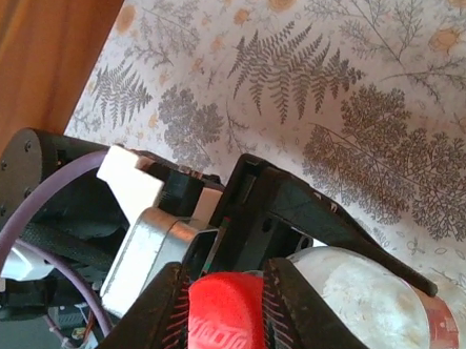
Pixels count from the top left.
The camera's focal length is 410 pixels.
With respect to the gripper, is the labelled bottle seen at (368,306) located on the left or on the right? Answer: Horizontally, the labelled bottle seen at (368,306) is offset from the gripper to the right.
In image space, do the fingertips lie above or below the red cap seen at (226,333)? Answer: The fingertips appear above the red cap seen at (226,333) in the picture.
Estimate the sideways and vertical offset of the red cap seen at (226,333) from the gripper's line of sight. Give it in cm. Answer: The sideways and vertical offset from the gripper's axis to the red cap seen at (226,333) is 0.0 cm right and 1.4 cm down.
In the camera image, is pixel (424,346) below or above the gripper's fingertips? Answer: Pixel (424,346) appears below the gripper's fingertips in the camera image.
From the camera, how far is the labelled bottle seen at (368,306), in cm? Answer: The labelled bottle seen at (368,306) has a depth from the camera of 14.6 cm.
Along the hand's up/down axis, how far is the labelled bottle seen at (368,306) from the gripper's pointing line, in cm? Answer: Aligning the fingers with the labelled bottle seen at (368,306), as seen in the wrist camera, takes a vertical move of 4.7 cm down.
